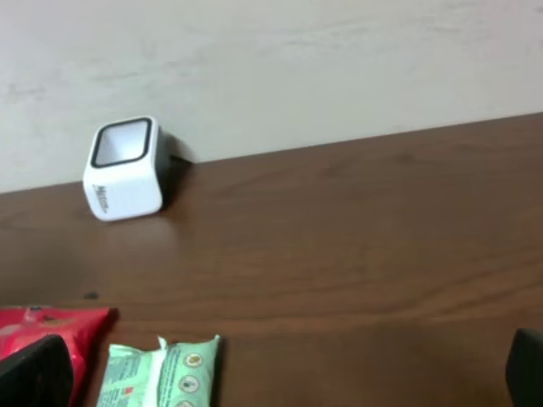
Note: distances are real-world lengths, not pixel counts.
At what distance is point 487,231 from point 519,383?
31.8 centimetres

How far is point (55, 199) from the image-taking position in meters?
0.62

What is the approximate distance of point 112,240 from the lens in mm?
490

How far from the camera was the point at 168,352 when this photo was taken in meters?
0.29

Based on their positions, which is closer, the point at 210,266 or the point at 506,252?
the point at 506,252

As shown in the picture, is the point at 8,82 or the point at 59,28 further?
the point at 8,82

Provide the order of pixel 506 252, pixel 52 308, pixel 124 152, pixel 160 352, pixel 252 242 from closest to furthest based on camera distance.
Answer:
pixel 160 352 → pixel 506 252 → pixel 52 308 → pixel 252 242 → pixel 124 152

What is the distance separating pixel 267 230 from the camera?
0.45 metres

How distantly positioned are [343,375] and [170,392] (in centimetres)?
11.0

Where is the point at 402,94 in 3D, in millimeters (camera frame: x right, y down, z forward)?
(172, -143, 566)

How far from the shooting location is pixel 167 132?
2.028 ft

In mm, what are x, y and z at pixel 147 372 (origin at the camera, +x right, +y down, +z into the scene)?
(-81, 111, 281)

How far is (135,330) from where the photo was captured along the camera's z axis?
0.35 meters

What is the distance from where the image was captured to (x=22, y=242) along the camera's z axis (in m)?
0.53

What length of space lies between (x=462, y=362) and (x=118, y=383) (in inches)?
8.78

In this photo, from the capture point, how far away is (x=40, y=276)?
45.5 centimetres

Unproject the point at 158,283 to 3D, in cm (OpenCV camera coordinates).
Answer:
(-10.6, 7.5, 40.5)

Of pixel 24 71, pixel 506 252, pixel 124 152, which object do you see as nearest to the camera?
pixel 506 252

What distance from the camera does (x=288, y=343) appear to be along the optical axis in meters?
0.31

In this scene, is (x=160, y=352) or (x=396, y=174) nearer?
(x=160, y=352)

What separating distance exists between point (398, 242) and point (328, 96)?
26.0 centimetres

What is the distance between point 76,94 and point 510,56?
0.57 m

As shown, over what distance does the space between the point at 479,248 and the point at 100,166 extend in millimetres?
415
